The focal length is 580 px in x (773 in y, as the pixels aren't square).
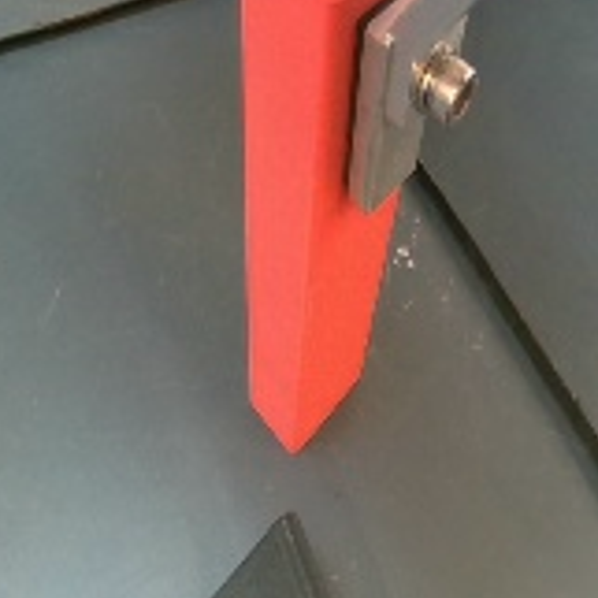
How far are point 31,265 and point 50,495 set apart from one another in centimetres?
8.2

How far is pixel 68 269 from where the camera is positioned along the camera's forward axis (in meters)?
0.255

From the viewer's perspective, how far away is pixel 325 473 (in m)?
0.223

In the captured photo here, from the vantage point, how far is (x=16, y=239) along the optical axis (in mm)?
260

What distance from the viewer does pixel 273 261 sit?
164 mm

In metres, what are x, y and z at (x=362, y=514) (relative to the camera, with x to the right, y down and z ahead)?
(0.023, 0.059, 0.217)

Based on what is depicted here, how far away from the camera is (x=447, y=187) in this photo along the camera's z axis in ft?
0.887

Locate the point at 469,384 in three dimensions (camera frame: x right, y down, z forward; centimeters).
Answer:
(7.0, 2.6, 24.3)

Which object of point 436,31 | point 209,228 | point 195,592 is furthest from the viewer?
point 209,228

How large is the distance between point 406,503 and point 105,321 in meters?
0.133

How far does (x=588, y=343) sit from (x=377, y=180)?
0.134m

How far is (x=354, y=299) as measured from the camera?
0.184 m

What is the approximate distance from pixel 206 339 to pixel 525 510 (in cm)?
13.4

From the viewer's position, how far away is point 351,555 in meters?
0.211

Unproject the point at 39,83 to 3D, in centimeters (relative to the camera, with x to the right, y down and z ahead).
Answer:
(-13.9, -8.6, 30.3)

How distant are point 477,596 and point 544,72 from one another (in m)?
0.163

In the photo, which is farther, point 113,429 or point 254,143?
point 113,429

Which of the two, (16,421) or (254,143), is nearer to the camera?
(254,143)

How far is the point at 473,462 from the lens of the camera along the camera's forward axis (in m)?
0.228

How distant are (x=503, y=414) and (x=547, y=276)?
0.046 m

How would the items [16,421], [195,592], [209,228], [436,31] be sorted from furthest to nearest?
[209,228] → [16,421] → [195,592] → [436,31]

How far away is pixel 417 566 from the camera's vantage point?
21.0 cm

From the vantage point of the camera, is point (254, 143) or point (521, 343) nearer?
point (254, 143)
